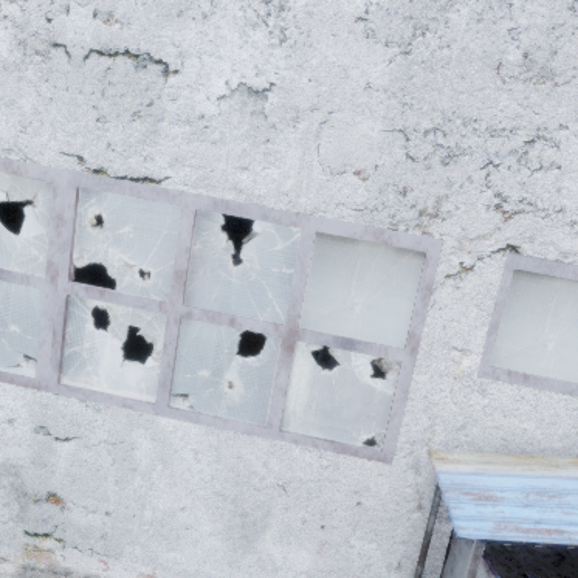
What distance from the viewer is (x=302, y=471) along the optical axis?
5.45m

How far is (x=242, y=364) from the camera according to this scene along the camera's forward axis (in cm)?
1682

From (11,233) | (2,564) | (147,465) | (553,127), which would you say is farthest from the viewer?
(11,233)

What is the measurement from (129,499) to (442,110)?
214 inches

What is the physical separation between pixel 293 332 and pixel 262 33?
9.84 ft

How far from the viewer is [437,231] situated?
196 inches

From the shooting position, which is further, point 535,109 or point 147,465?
point 147,465

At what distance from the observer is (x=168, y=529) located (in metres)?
5.74

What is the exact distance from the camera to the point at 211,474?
220 inches

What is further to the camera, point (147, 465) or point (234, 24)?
point (147, 465)

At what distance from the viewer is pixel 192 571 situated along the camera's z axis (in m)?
5.76

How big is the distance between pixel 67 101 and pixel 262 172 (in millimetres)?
2153

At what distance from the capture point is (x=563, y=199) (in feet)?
15.7

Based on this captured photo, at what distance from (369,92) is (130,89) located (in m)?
2.41

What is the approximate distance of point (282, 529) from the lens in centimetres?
555

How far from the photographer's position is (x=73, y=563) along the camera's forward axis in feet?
19.5

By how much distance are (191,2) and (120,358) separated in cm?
946

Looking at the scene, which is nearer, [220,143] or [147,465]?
[220,143]

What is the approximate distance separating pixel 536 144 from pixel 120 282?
10.1 meters

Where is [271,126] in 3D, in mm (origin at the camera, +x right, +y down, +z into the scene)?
(-160, -1619, 5093)

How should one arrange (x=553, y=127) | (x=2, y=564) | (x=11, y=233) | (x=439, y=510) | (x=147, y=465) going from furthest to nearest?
(x=11, y=233) > (x=2, y=564) > (x=147, y=465) > (x=439, y=510) > (x=553, y=127)

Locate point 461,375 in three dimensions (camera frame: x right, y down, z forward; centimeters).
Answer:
(182, 93, 511)

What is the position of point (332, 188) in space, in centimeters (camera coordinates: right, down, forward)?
(45, -101, 508)
